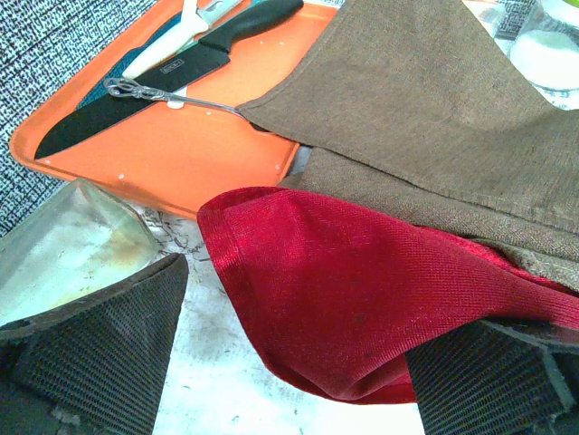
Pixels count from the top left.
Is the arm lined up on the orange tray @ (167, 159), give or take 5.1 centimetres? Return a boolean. false
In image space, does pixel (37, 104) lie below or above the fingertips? above
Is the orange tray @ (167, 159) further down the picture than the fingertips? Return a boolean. false
